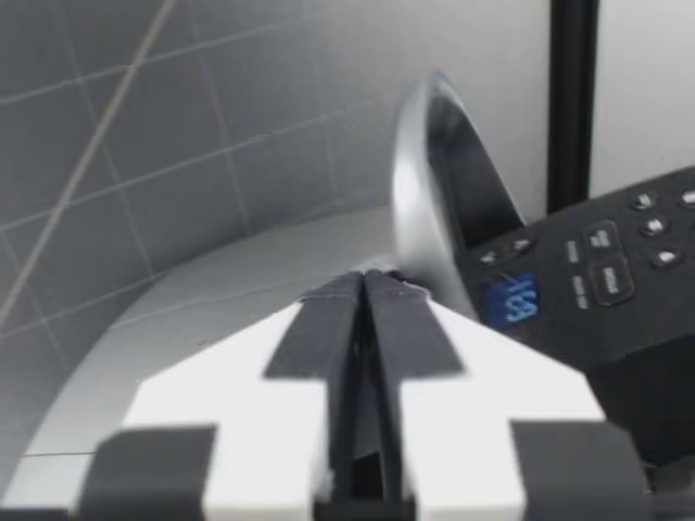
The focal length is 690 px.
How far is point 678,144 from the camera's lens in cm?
46.3

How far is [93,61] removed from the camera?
0.268 meters

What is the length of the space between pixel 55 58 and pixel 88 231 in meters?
0.073

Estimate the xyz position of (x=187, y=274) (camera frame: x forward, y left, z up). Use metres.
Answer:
(0.306, 0.080, -0.008)

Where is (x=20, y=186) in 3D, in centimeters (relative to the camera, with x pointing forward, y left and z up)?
(27.4, 13.8, 2.8)

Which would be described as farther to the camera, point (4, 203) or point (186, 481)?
point (4, 203)

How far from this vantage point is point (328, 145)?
13.32 inches

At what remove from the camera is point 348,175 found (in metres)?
0.352

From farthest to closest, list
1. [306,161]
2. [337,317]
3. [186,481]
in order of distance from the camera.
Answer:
[306,161] → [337,317] → [186,481]

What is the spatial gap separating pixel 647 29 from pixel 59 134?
0.326m

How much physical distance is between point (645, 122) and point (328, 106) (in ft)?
0.729

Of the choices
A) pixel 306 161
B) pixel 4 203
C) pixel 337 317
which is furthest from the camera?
pixel 306 161

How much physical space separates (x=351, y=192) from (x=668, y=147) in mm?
234

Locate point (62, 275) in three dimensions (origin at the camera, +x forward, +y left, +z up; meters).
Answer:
(0.299, 0.132, -0.008)

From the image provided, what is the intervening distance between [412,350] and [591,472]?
1.12 inches

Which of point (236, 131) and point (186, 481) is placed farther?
point (236, 131)

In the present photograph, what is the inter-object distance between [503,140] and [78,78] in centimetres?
22.7

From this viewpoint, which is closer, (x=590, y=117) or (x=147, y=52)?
(x=147, y=52)

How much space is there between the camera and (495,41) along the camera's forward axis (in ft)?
1.189

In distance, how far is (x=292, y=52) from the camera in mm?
308

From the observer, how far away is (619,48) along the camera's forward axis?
400 mm

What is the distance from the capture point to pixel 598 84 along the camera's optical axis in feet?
1.324

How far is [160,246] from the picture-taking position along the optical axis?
31.6cm
